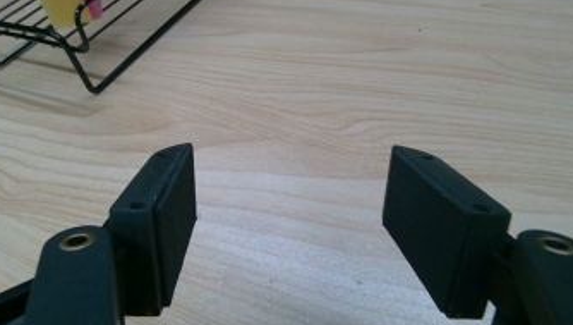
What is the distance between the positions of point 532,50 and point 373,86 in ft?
0.32

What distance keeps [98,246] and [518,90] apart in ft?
0.71

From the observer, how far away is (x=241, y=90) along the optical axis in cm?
22.5

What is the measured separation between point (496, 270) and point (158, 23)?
0.29 m

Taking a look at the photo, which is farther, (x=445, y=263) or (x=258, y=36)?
(x=258, y=36)

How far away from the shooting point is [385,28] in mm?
255

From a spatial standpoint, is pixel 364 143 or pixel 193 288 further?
pixel 364 143

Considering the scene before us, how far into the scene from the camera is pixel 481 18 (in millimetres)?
254

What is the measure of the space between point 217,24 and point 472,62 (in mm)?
177

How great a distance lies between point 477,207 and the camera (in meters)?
0.07

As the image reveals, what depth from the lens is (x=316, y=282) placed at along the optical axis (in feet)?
0.47

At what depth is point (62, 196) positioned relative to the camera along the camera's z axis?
0.18 m

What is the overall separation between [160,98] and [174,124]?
2.8 cm

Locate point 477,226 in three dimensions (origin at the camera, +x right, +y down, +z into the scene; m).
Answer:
(0.036, 0.012, 0.074)

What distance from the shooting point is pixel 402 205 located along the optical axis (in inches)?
3.82

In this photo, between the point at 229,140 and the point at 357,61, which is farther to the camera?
the point at 357,61

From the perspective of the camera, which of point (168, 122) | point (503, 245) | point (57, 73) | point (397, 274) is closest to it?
point (503, 245)

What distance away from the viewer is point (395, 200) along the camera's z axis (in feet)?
0.33

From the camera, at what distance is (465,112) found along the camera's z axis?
0.20 meters

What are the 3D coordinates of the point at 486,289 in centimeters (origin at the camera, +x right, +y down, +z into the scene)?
(4.0, 2.5, 7.7)

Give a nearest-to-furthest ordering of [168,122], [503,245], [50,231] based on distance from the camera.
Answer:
[503,245]
[50,231]
[168,122]

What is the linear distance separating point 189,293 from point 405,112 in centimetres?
13.9

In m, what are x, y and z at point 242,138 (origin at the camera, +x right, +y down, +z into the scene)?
(-0.024, -0.013, 0.199)
